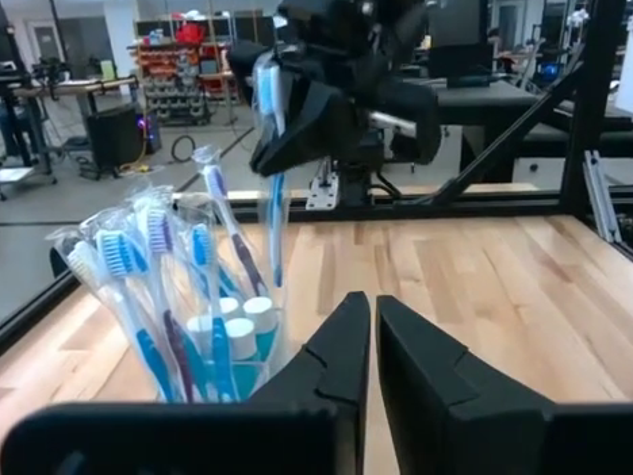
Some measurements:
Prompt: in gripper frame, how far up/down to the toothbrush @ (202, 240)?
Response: 48mm down

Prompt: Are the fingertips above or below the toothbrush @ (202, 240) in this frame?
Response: Below

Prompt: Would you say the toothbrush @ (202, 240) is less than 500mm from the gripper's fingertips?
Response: Yes

